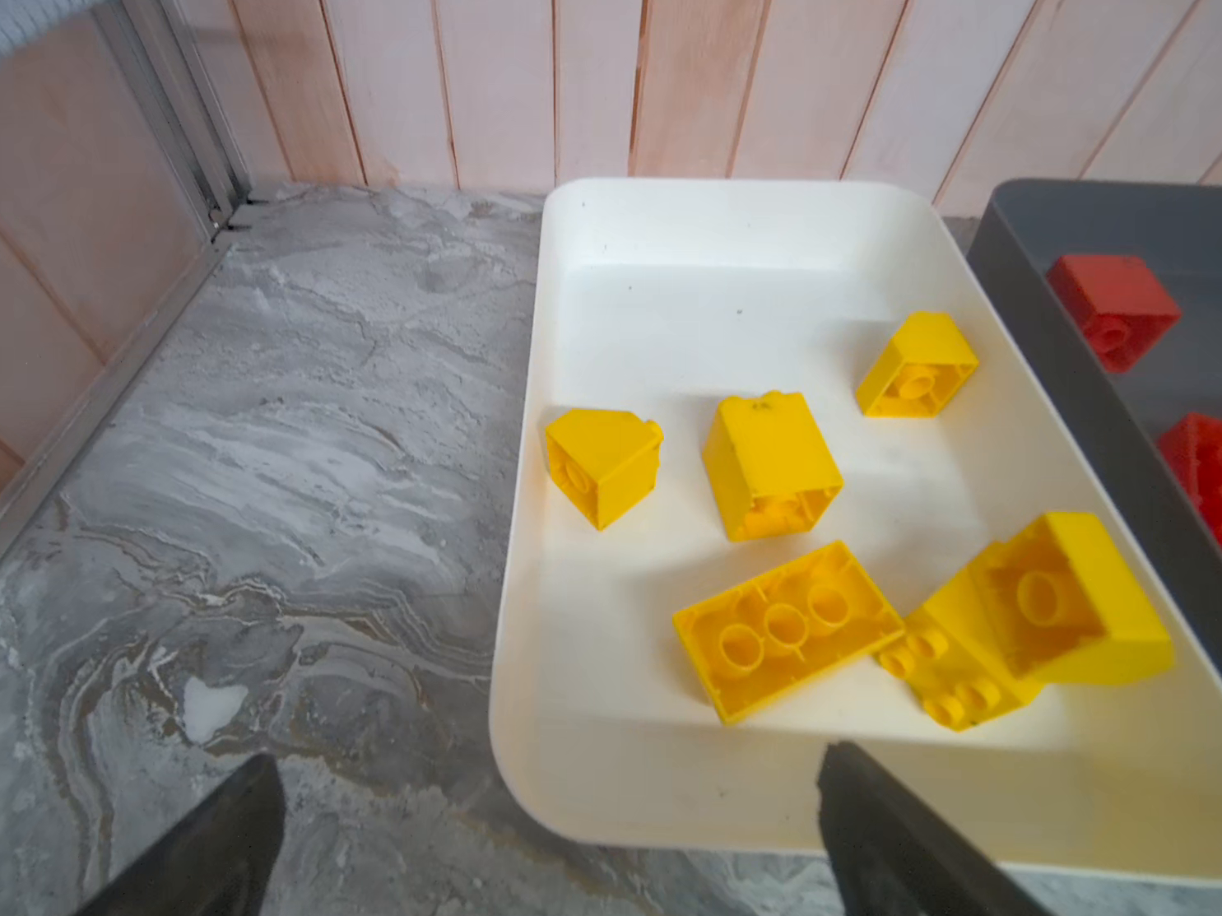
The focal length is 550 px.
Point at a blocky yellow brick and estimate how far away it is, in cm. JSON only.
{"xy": [806, 619], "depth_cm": 17.3}
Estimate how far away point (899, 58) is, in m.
0.31
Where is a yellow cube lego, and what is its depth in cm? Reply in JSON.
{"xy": [767, 454], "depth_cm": 19.3}
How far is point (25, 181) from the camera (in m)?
0.28
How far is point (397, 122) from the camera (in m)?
0.37
